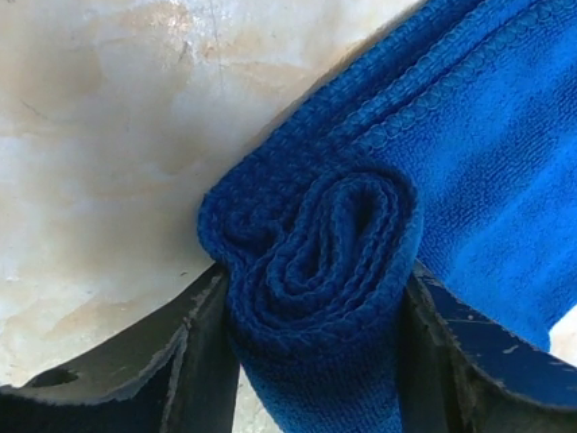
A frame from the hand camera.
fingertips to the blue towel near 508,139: 0.070 m.
